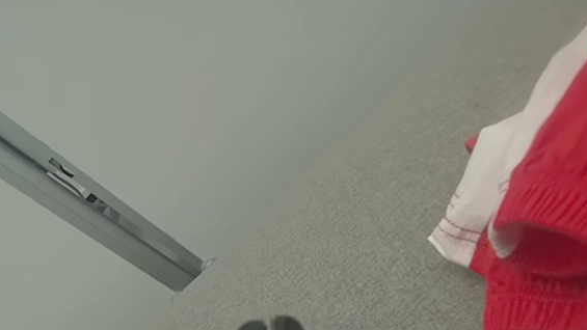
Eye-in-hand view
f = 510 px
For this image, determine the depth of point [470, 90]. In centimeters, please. 35.7cm
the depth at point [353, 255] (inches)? 12.1in
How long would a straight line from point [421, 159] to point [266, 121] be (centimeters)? 40.8cm
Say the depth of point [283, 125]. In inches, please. 28.6in
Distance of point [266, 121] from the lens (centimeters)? 72.1cm
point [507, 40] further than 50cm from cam no
